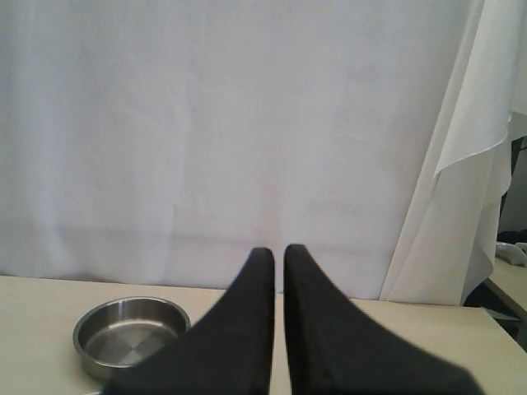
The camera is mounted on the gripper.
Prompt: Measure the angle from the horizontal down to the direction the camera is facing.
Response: approx. 17°

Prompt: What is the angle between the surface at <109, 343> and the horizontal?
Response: approx. 3°

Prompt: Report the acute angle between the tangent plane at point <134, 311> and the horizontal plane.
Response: approx. 72°

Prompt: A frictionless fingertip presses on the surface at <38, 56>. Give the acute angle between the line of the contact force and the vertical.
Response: approx. 88°

